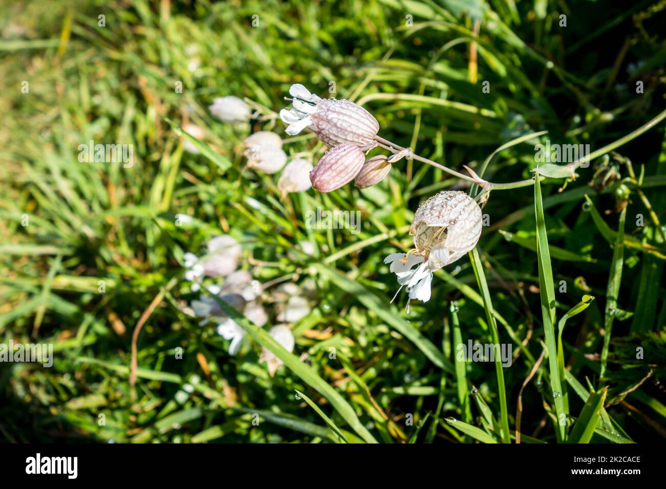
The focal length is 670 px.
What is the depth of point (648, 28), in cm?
20.5
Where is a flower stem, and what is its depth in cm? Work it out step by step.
Location: (424, 159)
Opposite edges: (375, 138), (484, 182)
Span in pixels = √((484 - 375)² + (182 - 138)²) = 118 px
Physical span ≈ 2.7 cm
Distance = focal length × physical span / span in pixels = 670 × 2.7 / 118 = 15.3 cm
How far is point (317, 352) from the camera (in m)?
0.20
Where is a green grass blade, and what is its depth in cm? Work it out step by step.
Location: (548, 308)
Opposite edges: (536, 172), (562, 440)
Span in pixels = √((562 - 536)² + (440 - 172)²) = 269 px
Physical span ≈ 6.0 cm
Distance = focal length × physical span / span in pixels = 670 × 6.0 / 269 = 14.9 cm
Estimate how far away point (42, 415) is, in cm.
22.5
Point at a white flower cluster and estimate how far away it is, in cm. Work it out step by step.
Location: (242, 298)
Opposite edges: (186, 253), (293, 342)
Span in pixels = √((293 - 186)² + (342 - 253)²) = 139 px
Physical span ≈ 4.0 cm
Distance = focal length × physical span / span in pixels = 670 × 4.0 / 139 = 19.3 cm
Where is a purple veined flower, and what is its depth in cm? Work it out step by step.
Location: (437, 241)
Opposite edges: (392, 301), (469, 196)
Span in pixels = √((469 - 392)² + (301 - 196)²) = 130 px
Physical span ≈ 2.7 cm
Distance = focal length × physical span / span in pixels = 670 × 2.7 / 130 = 13.9 cm
